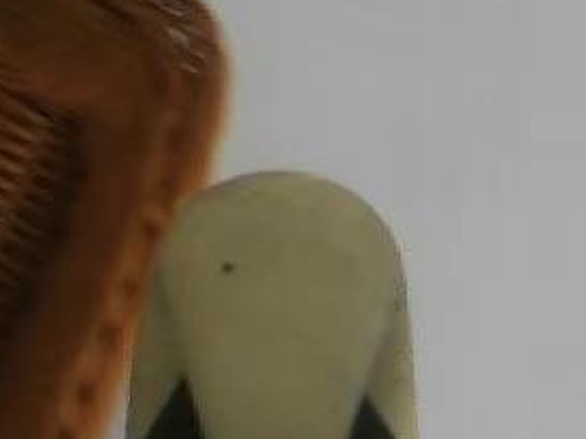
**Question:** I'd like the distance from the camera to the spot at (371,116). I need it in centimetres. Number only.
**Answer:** 32.8

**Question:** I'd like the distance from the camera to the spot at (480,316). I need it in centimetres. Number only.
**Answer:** 32.3

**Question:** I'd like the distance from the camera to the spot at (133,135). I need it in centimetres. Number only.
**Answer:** 28.6

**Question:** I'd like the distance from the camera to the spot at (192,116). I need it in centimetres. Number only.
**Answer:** 25.1

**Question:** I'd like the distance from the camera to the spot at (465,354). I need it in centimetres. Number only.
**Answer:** 32.2

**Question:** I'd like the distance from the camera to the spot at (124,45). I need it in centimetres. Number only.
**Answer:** 28.0

